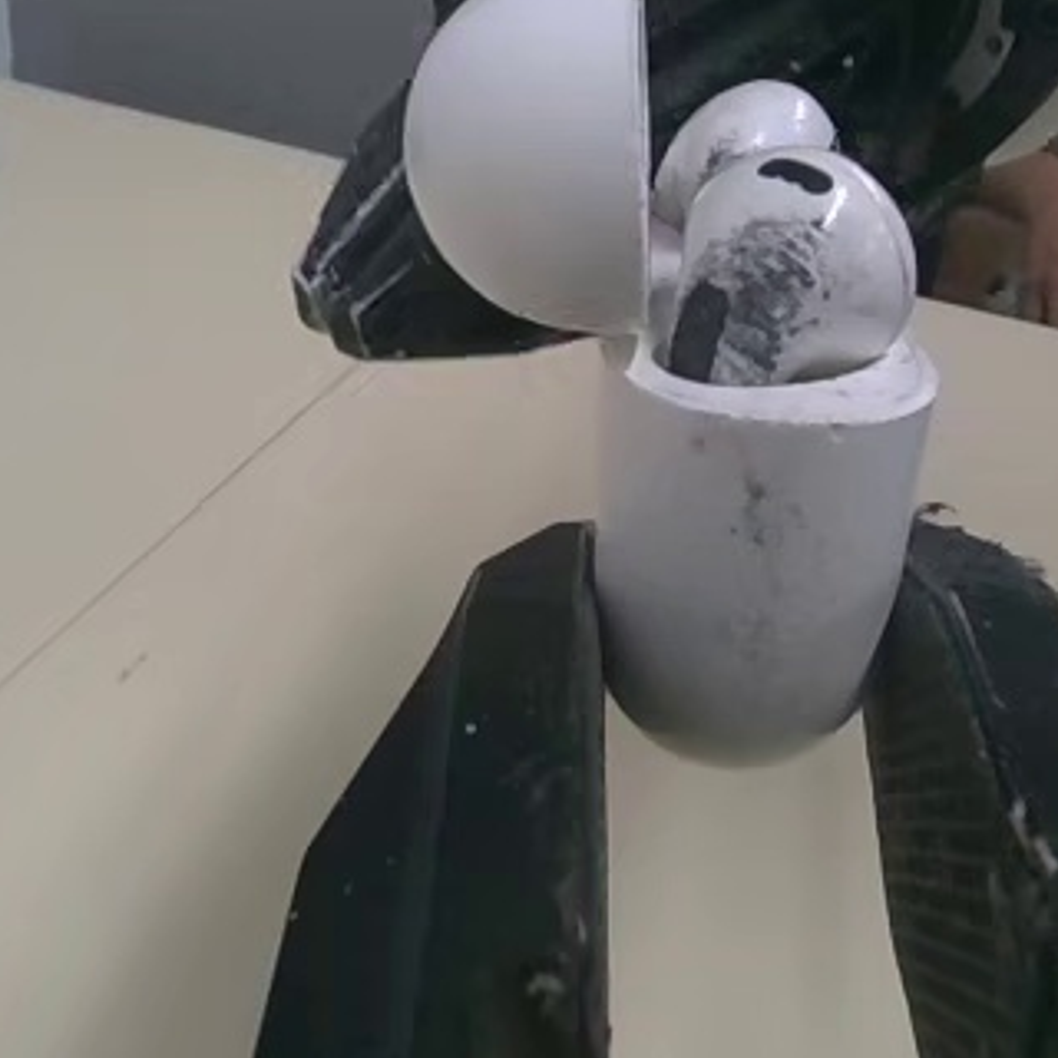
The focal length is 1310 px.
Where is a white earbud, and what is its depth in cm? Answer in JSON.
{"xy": [762, 117], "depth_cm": 7.6}
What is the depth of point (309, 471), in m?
0.362
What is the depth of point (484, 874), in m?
0.061
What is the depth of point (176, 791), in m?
0.251
